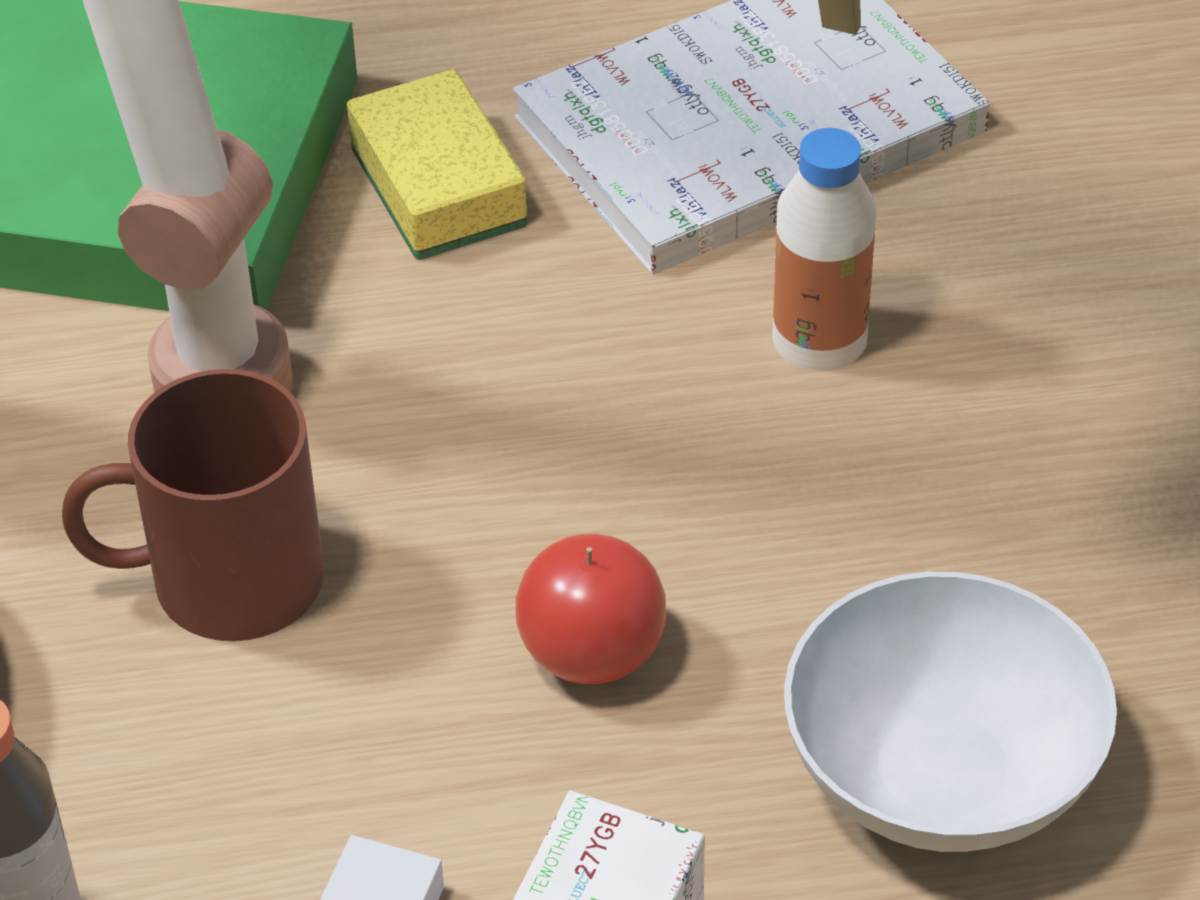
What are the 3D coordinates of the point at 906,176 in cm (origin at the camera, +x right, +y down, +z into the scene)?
(16.9, -15.1, 166.4)

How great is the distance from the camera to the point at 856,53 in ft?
5.585

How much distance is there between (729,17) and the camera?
1.725m

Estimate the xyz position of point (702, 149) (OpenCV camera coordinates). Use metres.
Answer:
(0.056, -0.164, 1.650)

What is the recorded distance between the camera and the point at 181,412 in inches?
56.63

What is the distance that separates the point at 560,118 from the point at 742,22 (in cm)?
13.1

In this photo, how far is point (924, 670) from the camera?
4.651 ft

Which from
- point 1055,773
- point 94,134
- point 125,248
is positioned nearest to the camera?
point 1055,773

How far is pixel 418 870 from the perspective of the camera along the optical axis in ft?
4.378

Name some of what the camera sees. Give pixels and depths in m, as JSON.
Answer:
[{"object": "bottle", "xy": [824, 255], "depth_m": 1.505}, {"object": "sponge", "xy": [437, 164], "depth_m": 1.623}]

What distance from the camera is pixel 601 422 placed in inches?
60.77

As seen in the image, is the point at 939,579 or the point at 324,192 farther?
the point at 324,192

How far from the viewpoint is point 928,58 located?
1.698 metres

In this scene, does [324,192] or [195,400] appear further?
[324,192]

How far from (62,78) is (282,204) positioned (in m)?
0.160

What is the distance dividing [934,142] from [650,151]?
0.159 metres

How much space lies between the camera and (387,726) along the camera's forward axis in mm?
1415

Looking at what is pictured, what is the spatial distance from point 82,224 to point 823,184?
15.52 inches
